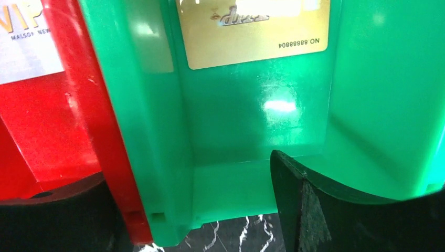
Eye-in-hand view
fingertip distance (the red bin at pixel (x=47, y=136)) (mm) = 115
end effector tip to the gold card at pixel (x=254, y=34) distance (mm) = 79
the pale VIP card at pixel (x=25, y=44) forward separation from the fingertips along the approach axis (mm) = 38
the pale VIP card at pixel (x=25, y=44) offset left or right of the jaws (mm; count left as positive) = 104
the green bin at pixel (x=141, y=105) lateral offset from the gripper axis (mm; positive means left) = 20
